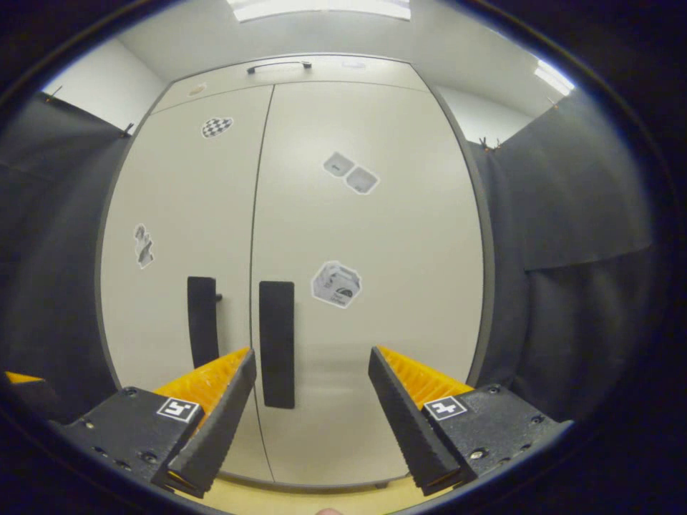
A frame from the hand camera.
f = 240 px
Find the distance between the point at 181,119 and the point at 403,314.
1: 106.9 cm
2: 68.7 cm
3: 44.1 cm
3
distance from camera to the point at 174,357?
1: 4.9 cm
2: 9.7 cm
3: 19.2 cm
3
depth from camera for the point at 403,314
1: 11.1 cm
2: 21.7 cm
2
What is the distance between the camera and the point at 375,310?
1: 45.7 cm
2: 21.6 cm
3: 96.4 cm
2
